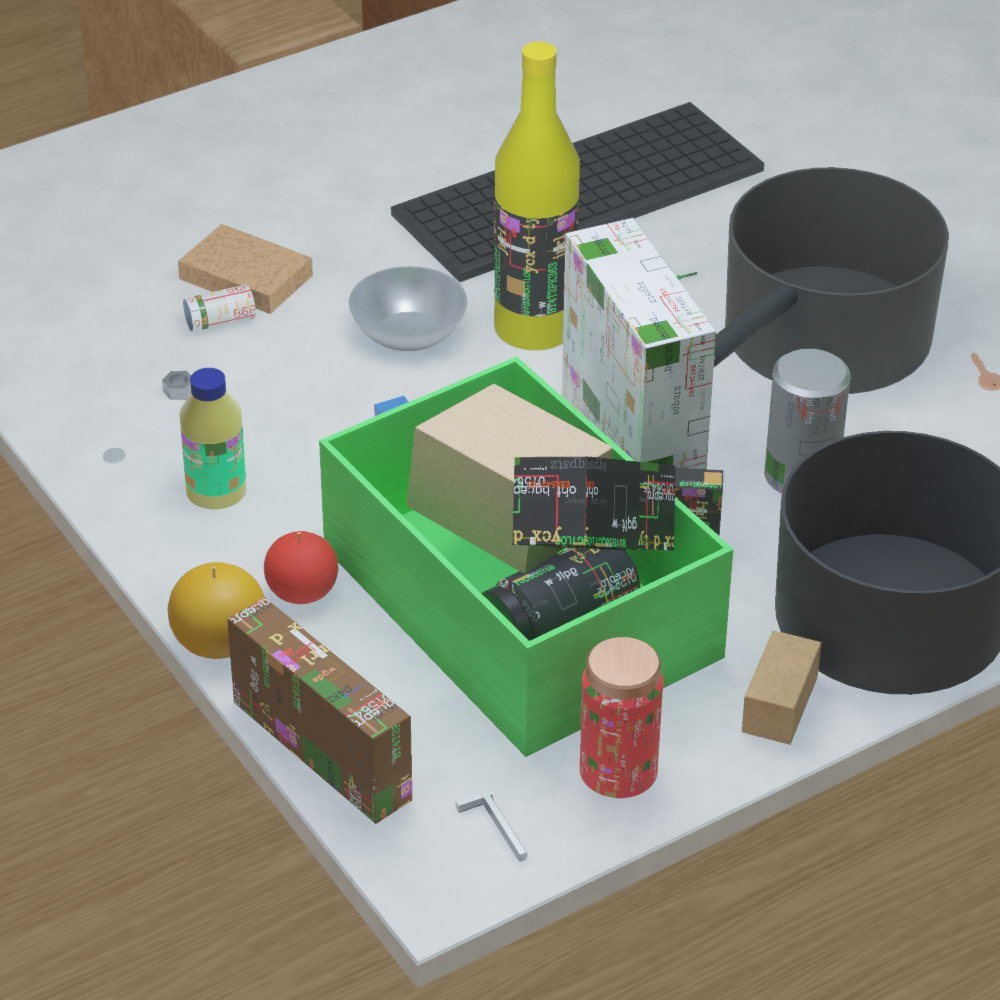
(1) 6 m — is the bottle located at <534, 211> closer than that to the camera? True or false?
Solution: true
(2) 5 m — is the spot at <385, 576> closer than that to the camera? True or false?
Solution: true
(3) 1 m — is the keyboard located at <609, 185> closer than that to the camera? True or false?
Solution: false
